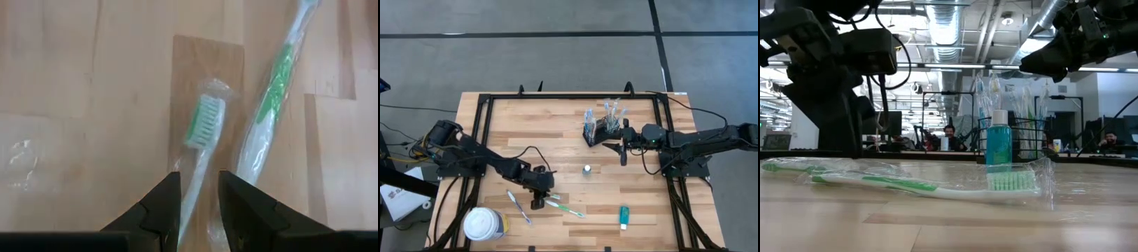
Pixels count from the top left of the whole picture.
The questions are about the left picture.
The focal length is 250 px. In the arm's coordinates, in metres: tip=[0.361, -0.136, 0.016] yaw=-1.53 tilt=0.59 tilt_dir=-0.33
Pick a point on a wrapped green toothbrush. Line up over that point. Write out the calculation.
Wrapped green toothbrush: pixel (201, 162)
Spot straight below the gripper: (187, 181)
Error right in the image ~ 0.007 m
Error up in the image ~ 0.011 m
Image right, in the arm's axes = (cos(yaw), sin(yaw)) = (cos(-1.53), sin(-1.53)) = (0.041, -0.999)
Image up, in the arm's axes = (-sin(yaw), cos(yaw)) = (0.999, 0.041)
Move = error right * image right + error up * image up = 0.007 * (0.041, -0.999) + 0.011 * (0.999, 0.041) = (0.011, -0.007) m
Target = tip + move = (0.361, -0.136) + (0.011, -0.007) = (0.372, -0.143) m
Length of the move = sqrt(0.011**2 + (-0.007)**2) = 0.013 m
Lined up already (within 0.02 m)? 0.013 < 0.02, so yes
